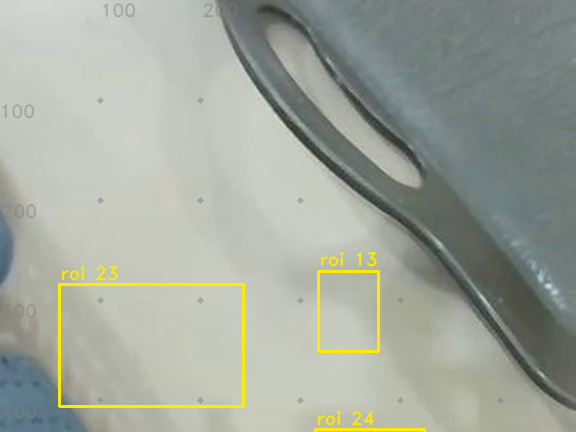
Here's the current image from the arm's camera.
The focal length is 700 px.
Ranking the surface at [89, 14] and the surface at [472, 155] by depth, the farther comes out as the surface at [89, 14].
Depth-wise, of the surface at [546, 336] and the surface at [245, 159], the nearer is the surface at [546, 336].
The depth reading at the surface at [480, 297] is 20.5 centimeters.
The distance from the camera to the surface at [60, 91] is 27.5 centimeters.
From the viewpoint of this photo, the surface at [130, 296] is 25.5 centimeters away.
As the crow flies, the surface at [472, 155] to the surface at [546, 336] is 6.7 centimeters.
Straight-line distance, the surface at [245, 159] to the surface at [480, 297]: 10.0 centimeters.
